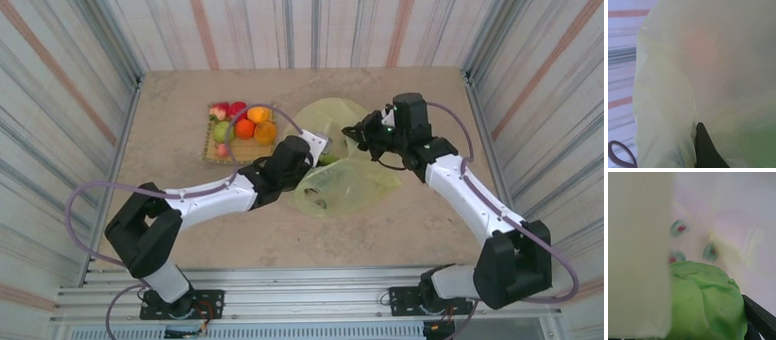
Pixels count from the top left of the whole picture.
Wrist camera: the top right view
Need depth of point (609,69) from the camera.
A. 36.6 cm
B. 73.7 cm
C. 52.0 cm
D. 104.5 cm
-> B. 73.7 cm
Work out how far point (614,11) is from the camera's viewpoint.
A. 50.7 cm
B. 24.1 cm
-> A. 50.7 cm
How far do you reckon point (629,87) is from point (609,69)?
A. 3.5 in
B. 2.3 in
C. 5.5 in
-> C. 5.5 in
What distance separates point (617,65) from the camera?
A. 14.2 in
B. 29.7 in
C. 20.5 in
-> B. 29.7 in
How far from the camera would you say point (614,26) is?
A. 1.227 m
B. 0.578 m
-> B. 0.578 m
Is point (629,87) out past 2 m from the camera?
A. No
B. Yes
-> A. No
